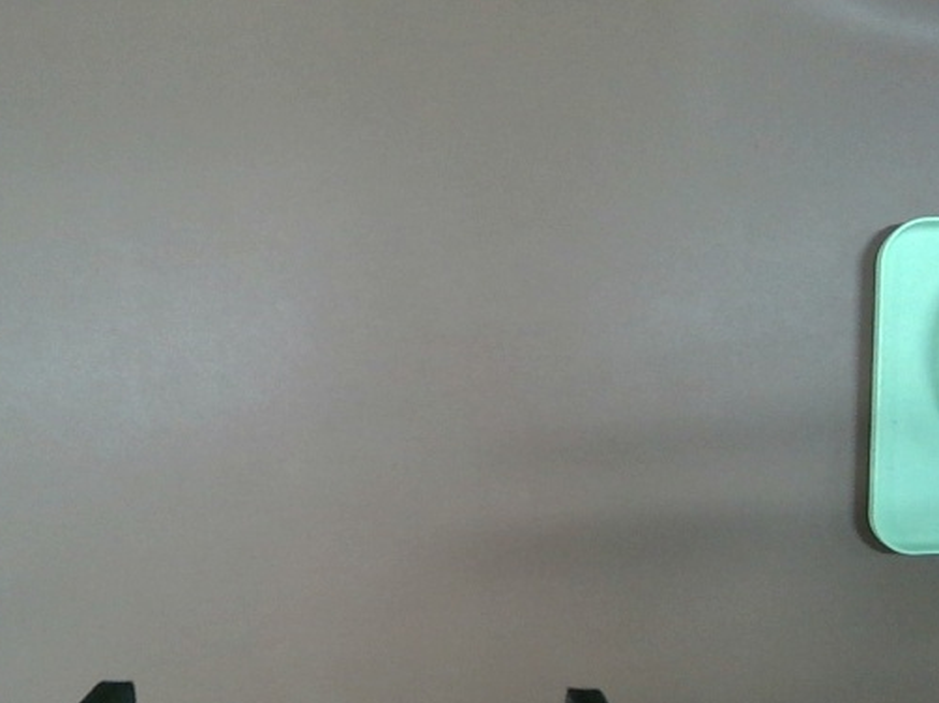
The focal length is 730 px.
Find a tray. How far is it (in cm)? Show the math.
Pixel: (928, 438)
Edge pixels: (929, 219), (929, 552)
Span in pixels = 552 − 219 = 333 px
True span ≈ 26.5 cm
Depth = focal length × true span ÷ span in pixels = 730 × 26.5 ÷ 333 = 58.1 cm
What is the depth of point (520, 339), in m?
0.571
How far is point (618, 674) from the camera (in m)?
0.592
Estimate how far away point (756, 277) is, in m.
0.569
